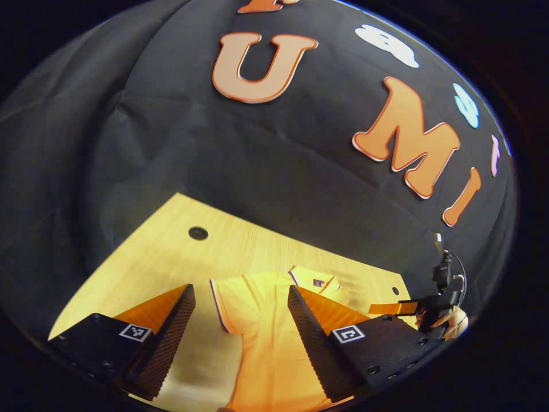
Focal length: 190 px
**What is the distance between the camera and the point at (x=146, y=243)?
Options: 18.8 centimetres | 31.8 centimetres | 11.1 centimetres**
31.8 centimetres

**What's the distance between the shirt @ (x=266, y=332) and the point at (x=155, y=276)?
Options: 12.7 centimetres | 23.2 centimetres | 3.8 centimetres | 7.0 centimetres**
23.2 centimetres

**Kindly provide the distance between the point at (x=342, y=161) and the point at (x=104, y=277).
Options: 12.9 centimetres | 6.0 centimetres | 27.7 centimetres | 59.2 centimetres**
59.2 centimetres

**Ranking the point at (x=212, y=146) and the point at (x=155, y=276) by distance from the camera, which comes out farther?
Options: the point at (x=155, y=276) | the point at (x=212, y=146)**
the point at (x=212, y=146)

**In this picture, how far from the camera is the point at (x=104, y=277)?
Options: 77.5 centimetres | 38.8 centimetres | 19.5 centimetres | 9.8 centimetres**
19.5 centimetres

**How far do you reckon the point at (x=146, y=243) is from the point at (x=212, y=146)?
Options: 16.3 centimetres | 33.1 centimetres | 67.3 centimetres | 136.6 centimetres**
33.1 centimetres

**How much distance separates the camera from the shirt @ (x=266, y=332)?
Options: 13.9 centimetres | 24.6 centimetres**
24.6 centimetres

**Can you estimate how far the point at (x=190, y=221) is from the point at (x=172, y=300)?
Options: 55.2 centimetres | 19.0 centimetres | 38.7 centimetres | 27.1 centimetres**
38.7 centimetres

